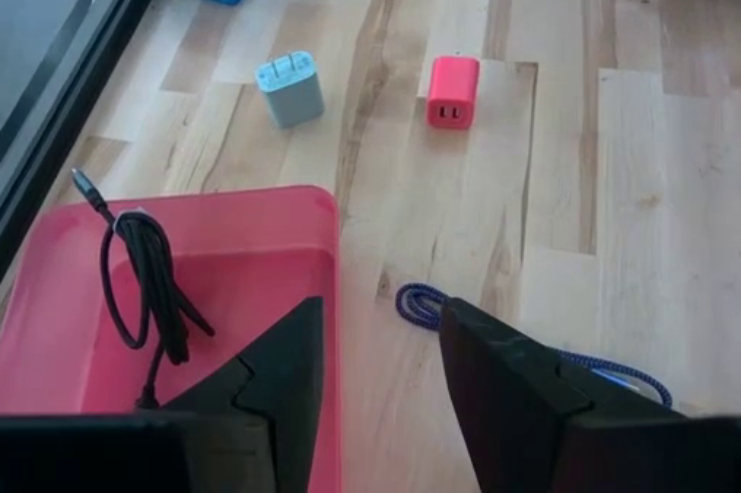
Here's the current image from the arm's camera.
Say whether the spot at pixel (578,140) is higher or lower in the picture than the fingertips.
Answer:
Higher.
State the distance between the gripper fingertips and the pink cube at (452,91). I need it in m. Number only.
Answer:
0.250
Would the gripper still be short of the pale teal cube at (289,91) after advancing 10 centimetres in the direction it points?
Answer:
Yep.
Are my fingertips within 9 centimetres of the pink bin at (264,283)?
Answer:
Nope.
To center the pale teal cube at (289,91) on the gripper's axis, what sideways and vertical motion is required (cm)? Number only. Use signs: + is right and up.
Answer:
-4.8, 3.7
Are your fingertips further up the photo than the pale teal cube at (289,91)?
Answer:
Nope.
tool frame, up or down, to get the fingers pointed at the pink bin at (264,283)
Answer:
down
